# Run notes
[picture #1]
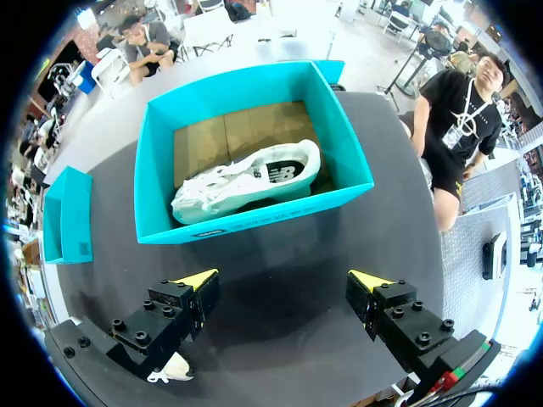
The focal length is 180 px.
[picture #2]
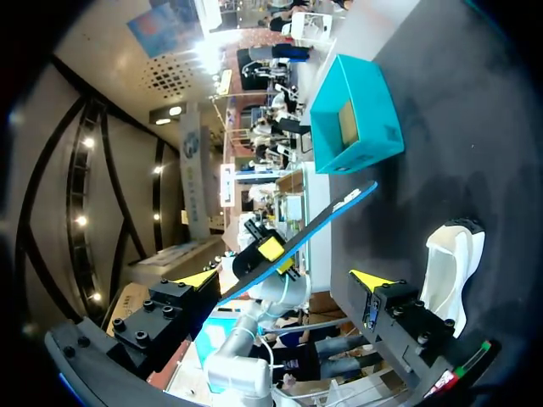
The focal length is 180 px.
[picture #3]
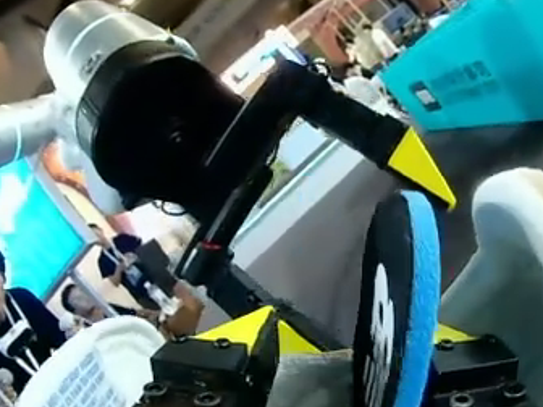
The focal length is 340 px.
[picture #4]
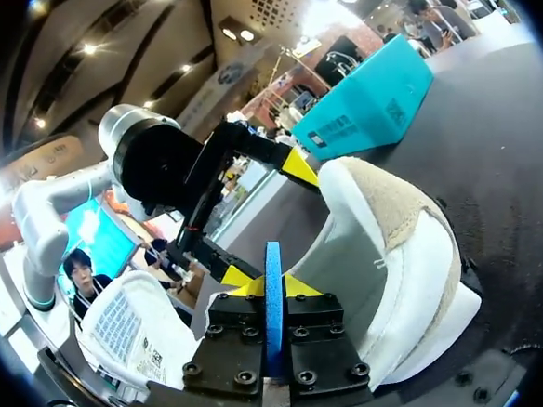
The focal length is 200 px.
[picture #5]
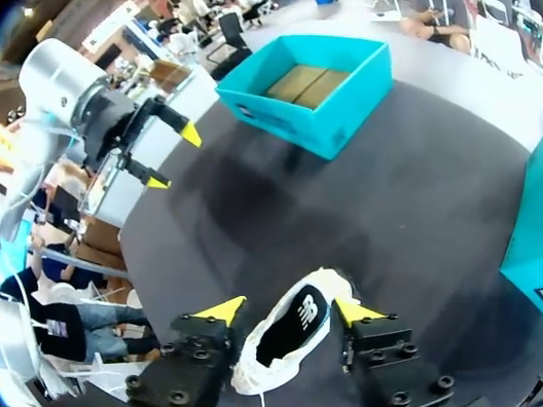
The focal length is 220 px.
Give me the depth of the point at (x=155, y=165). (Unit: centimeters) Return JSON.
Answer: {"estimate_cm": 118.1}
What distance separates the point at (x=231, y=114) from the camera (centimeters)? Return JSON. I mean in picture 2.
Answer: {"estimate_cm": 579.3}
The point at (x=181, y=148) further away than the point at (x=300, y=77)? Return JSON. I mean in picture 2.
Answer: {"estimate": true}
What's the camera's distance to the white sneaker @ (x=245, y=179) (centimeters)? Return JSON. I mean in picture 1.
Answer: {"estimate_cm": 26.1}
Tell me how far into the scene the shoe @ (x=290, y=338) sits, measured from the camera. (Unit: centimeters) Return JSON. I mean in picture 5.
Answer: {"estimate_cm": 27.2}
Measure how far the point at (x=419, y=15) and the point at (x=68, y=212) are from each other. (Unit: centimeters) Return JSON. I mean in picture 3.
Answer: {"estimate_cm": 633.0}
